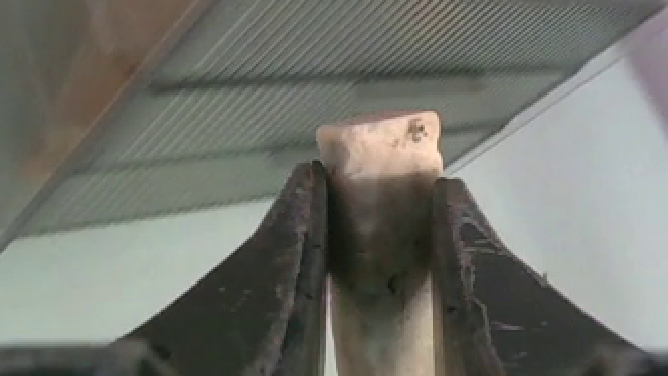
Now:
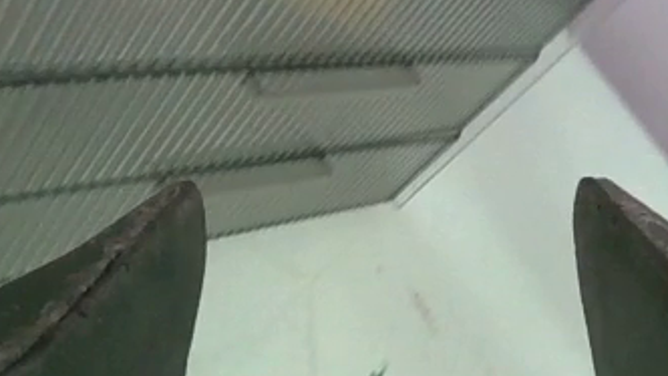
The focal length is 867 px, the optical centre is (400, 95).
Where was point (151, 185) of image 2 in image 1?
[270, 154]
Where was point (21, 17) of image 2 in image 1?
[227, 47]
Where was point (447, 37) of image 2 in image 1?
[512, 57]
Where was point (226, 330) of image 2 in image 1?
hidden
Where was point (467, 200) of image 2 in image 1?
[504, 176]
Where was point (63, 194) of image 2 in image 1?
[210, 157]
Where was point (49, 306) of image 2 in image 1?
on the gripper
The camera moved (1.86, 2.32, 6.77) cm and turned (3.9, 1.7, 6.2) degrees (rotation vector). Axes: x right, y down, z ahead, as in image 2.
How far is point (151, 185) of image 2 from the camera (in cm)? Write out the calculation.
In image 1: (270, 154)
Lens distortion: small
Without the rotation = (270, 154) rotated by (-3.9, -1.7, -6.2) degrees = (253, 229)
Parallax in x = 253 - 151 = 102 px
Pixels from centre = 253 - 400 = -147 px
Depth = (focal length * move right - pixels from centre * move ahead) / parallax = (867 * 1.86 - (-147) * 6.77) / 102 = (1612.62 - (-995.19)) / 102 = 2607.81 / 102 = 25.6 cm
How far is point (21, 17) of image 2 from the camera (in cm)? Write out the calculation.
In image 1: (227, 47)
Lens distortion: small
Without the rotation = (227, 47) rotated by (-3.9, -1.7, -6.2) degrees = (199, 126)
Parallax in x = 199 - 21 = 178 px
Pixels from centre = 199 - 400 = -201 px
Depth = (focal length * move right - pixels from centre * move ahead) / parallax = (867 * 1.86 - (-201) * 6.77) / 178 = (1612.62 - (-1360.77)) / 178 = 2973.39 / 178 = 16.7 cm
